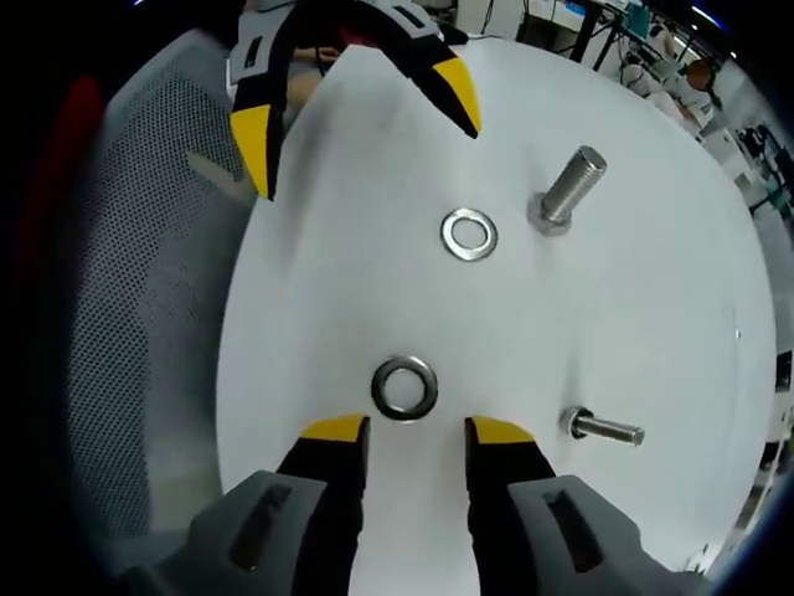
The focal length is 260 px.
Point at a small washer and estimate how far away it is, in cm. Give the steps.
Location: (401, 363)
Edges: (371, 389), (437, 389)
Span in the image = 437 - 371 = 66 px
True span: about 3.5 cm
Depth = focal length * true span / span in the image = 260 * 3.5 / 66 = 13.8 cm
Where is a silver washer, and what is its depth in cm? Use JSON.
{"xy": [464, 214], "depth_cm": 15.8}
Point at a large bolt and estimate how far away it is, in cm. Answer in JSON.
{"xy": [550, 207], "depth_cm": 13.8}
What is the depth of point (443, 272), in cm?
15.1
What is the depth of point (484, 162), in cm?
17.0
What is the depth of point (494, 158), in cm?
17.1
